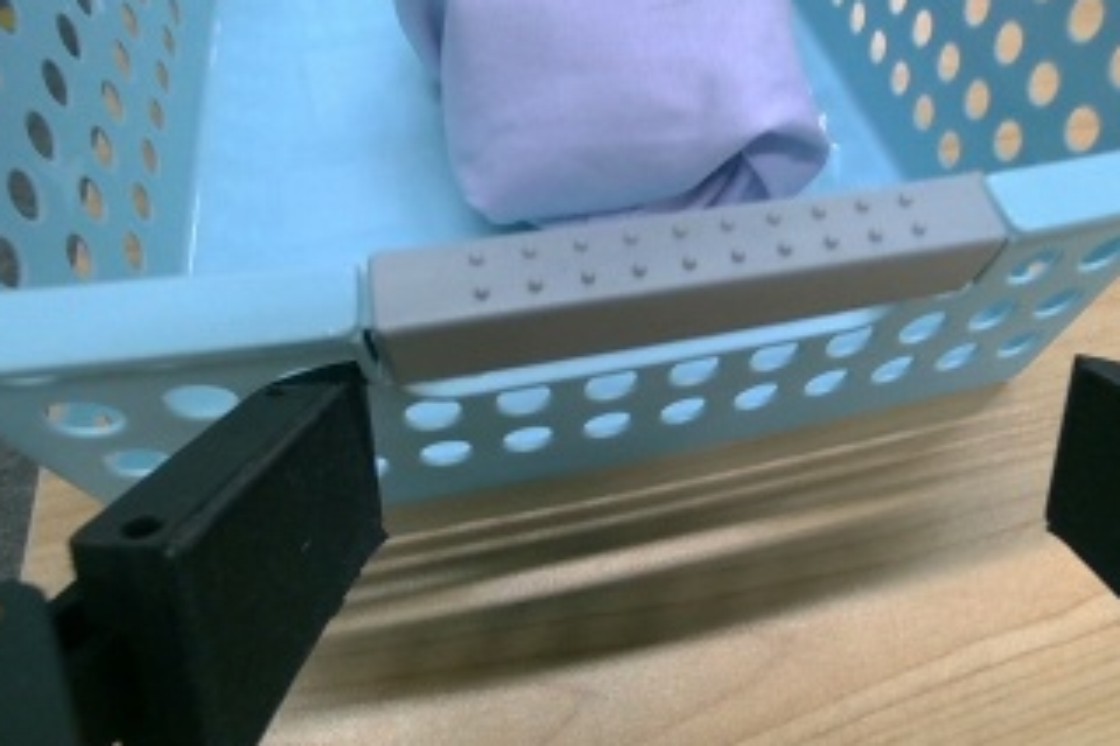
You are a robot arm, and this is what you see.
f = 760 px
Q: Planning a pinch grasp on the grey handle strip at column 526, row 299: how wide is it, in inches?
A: 0.6 in
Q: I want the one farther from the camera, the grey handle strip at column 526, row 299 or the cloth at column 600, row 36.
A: the cloth
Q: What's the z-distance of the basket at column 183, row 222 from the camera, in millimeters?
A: 188 mm
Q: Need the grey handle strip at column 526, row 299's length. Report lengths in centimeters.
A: 7.7 cm
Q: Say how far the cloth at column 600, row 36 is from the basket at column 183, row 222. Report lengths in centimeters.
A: 11.5 cm
